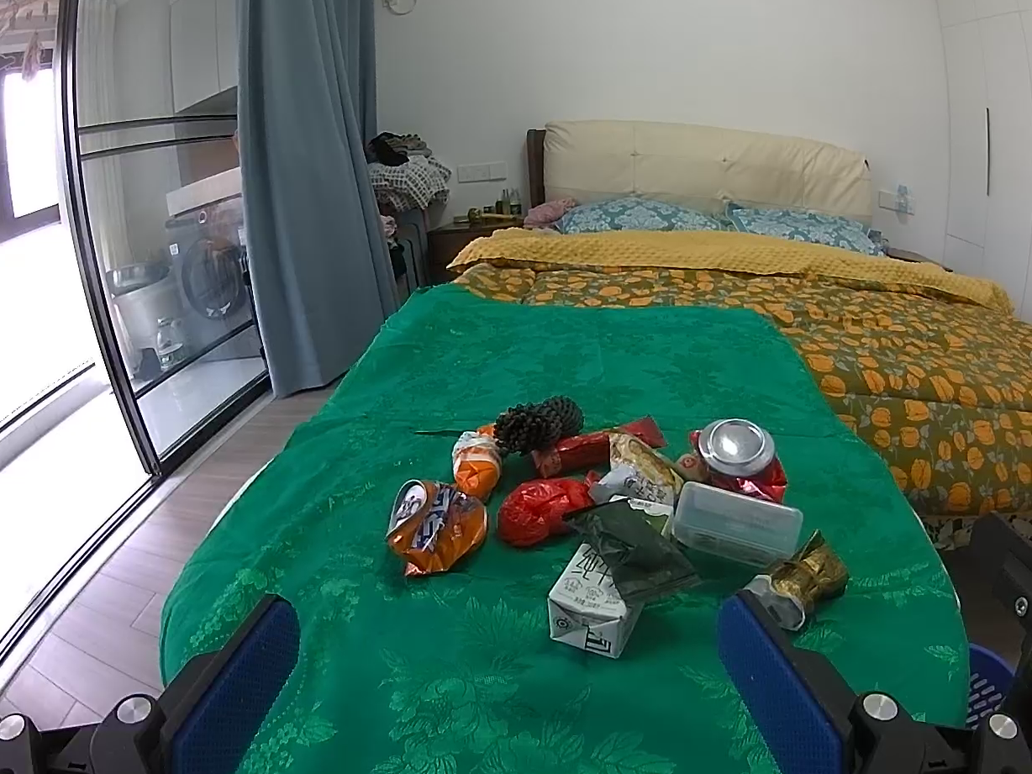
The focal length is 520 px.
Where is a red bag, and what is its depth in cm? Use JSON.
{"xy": [534, 513], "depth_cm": 39.1}
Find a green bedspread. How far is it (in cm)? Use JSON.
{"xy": [446, 764], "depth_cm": 24.5}
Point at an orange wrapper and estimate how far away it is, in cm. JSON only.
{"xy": [436, 525], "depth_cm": 37.7}
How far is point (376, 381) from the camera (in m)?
0.702
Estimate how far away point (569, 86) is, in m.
2.057
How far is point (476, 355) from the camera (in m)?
0.752
